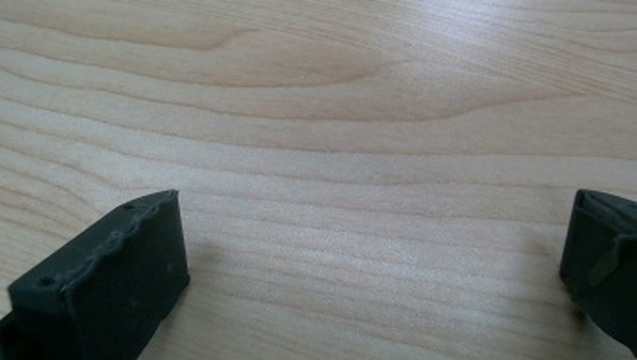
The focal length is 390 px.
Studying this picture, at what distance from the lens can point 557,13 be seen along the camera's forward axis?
131 millimetres

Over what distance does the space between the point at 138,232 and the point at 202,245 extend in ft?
0.110

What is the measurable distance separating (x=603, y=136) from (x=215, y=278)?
0.382 ft

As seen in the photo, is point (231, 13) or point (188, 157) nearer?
point (188, 157)

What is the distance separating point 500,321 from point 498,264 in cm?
1.4

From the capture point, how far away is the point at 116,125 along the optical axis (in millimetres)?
121

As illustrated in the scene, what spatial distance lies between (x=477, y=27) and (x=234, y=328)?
121 millimetres

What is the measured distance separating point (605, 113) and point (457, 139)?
4.7 centimetres

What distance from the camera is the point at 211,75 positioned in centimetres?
12.7

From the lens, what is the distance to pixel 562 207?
0.100 meters

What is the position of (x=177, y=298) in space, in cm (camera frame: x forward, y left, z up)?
(9.1, 3.2, -2.7)

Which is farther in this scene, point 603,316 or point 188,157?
point 188,157

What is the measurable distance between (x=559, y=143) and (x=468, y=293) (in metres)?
0.053

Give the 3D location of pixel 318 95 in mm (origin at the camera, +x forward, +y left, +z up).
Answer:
(121, 0, 26)

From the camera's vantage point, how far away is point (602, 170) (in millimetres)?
104

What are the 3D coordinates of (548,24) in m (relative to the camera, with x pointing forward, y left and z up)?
(0.129, -0.080, 0.054)

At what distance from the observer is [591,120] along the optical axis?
111 millimetres

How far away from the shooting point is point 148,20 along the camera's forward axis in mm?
140

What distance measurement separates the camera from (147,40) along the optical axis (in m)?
0.136

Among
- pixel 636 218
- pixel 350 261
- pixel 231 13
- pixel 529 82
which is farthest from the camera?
pixel 231 13

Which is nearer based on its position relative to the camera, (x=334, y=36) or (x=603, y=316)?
(x=603, y=316)

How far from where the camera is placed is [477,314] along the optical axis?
0.090 metres

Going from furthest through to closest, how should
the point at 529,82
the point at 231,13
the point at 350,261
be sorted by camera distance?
the point at 231,13, the point at 529,82, the point at 350,261
